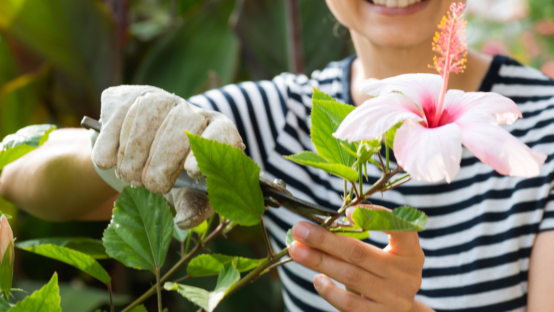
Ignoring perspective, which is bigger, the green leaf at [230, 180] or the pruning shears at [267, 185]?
That's the pruning shears.

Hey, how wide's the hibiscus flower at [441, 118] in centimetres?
Approximately 12 cm.

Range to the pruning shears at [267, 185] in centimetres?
That's 49 cm.

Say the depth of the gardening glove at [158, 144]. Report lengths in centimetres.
The gardening glove at [158, 144] sits about 51 cm away.

